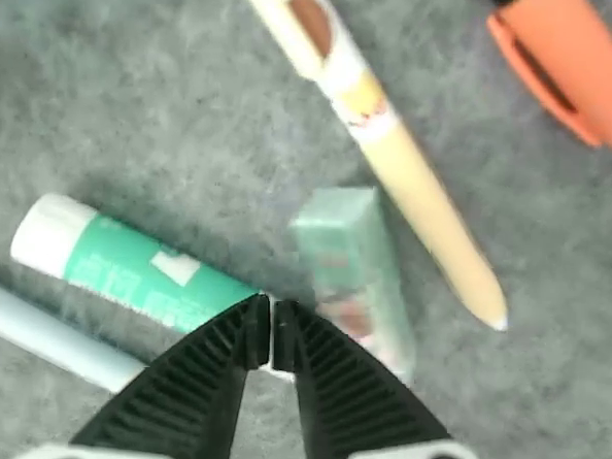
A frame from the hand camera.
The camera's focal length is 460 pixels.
Which is nearer in depth, the orange marker seen at x=562, y=74 or the glue stick seen at x=125, y=267?
The orange marker
What's the distance to the surface at x=253, y=389 from the camera position in centimeters?
~16.2 cm
Is the cream pen seen at x=402, y=163 at less than 19 cm from the camera?
Yep
How much distance separates the camera from the surface at x=378, y=230 in centimeters?
~11.5 cm
Depth reading at the eraser seen at x=355, y=277 in centimeters?
~11.0 cm
